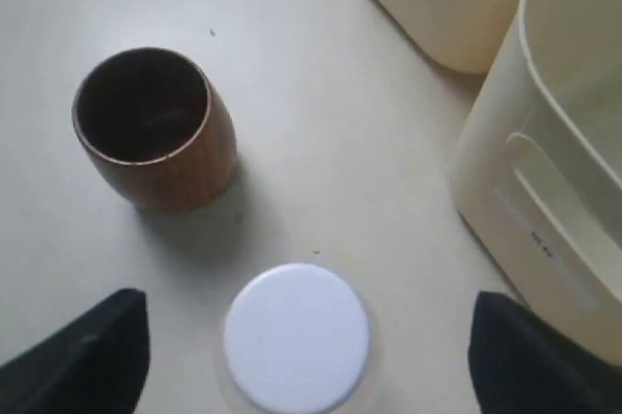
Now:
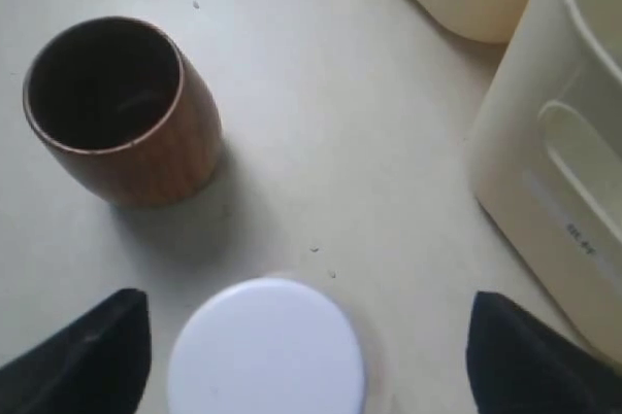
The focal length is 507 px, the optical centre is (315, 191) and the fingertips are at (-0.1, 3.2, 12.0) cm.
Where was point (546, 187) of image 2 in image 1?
[513, 201]
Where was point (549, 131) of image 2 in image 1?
[515, 156]
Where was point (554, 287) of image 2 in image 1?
[523, 286]
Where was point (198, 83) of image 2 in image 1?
[221, 107]
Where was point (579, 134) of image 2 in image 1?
[537, 160]
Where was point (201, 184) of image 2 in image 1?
[218, 192]
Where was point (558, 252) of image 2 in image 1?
[525, 256]
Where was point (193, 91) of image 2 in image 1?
[218, 113]
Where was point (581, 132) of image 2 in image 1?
[539, 158]
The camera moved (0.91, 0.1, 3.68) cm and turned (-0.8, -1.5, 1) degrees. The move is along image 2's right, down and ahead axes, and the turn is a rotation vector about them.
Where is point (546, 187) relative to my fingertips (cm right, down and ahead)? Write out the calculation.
Same point in image 1: (513, 201)
Lens distortion: small
With the camera's turn undone = (513, 201) rotated by (0.8, 1.5, -1) degrees = (529, 190)
Disparity in x = 529 - 546 = -17 px
Pixels from centre = 529 - 315 = 214 px
Depth = (focal length * move right - pixels from centre * move ahead) / disparity = (507 * 0.91 - 214 * 3.68) / (-17) = (461.37 - 787.52) / (-17) = -326.15 / (-17) = 19.2 cm
Right of the camera = (x - centre x) * depth / focal length = (546 - 315) * 19.2 / 507 = 8.7 cm
Down from the camera = (y - centre y) * depth / focal length = (187 - 191) * 19.2 / 507 = -0.2 cm
From the fingertips = (right, down, depth) - fingertips = (8.7, -0.2, 19.2) - (-0.1, 3.2, 12.0) = (8.8, -3.4, 7.2) cm
Between the fingers? no
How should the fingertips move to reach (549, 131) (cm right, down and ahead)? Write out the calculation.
Same point in image 1: (515, 156)
Lens distortion: small
With the camera's turn undone = (515, 156) rotated by (0.8, 1.5, -1) degrees = (530, 145)
Disparity in x = 530 - 549 = -19 px
Pixels from centre = 530 - 315 = 215 px
Depth = (focal length * move right - pixels from centre * move ahead) / disparity = (507 * 0.91 - 215 * 3.68) / (-19) = (461.37 - 791.2) / (-19) = -329.83 / (-19) = 17.4 cm
Right of the camera = (x - centre x) * depth / focal length = (549 - 315) * 17.4 / 507 = 8.0 cm
Down from the camera = (y - centre y) * depth / focal length = (131 - 191) * 17.4 / 507 = -2.1 cm
From the fingertips = (right, down, depth) - fingertips = (8.0, -2.1, 17.4) - (-0.1, 3.2, 12.0) = (8.1, -5.3, 5.4) cm
Between the fingers? no
